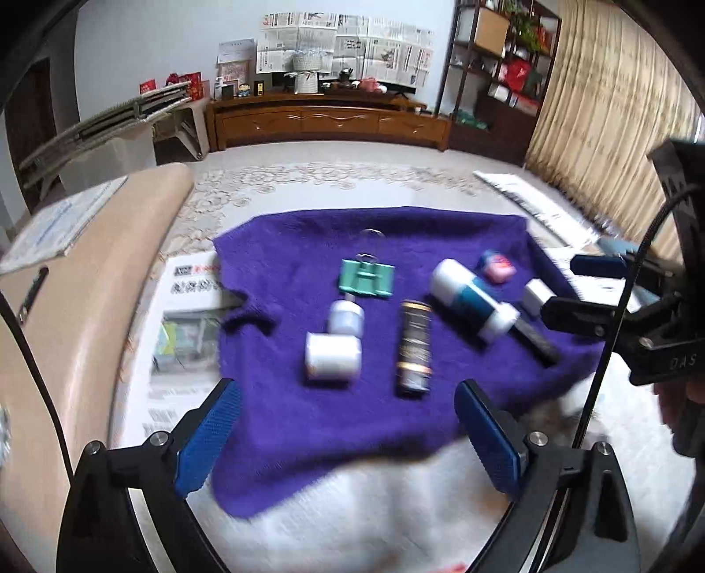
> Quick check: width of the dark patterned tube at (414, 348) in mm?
24
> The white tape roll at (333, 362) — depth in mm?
161
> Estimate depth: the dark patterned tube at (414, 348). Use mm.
188
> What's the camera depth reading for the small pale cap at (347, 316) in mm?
187
